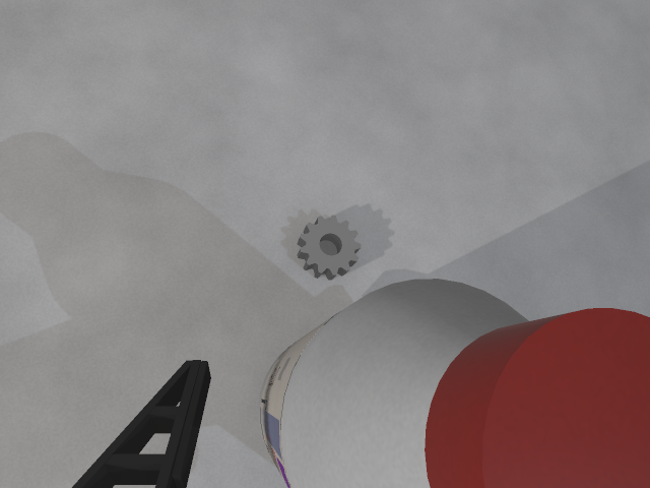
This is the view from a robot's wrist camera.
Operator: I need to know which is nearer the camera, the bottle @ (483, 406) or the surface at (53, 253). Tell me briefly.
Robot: The bottle @ (483, 406) is in front.
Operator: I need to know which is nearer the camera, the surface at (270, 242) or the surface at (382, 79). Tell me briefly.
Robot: The surface at (270, 242) is in front.
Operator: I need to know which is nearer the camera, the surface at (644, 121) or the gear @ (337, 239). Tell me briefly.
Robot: The gear @ (337, 239) is in front.
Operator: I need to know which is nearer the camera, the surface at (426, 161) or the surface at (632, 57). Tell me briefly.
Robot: The surface at (426, 161) is in front.
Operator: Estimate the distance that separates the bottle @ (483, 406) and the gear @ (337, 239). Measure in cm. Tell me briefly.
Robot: Around 14.0 cm, point to point.
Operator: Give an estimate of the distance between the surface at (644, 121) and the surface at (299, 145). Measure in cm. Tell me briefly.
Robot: Around 17.6 cm.
